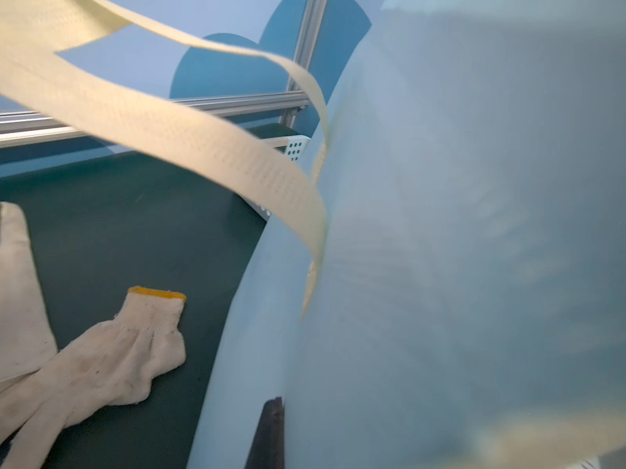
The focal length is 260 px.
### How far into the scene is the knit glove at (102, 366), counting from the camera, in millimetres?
Approx. 217 mm

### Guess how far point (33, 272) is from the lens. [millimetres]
Approx. 252 mm

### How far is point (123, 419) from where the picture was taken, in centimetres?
Approx. 20.2 cm

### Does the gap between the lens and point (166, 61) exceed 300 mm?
Yep

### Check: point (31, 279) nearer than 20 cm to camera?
Nope

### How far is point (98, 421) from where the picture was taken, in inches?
Approx. 7.7 in

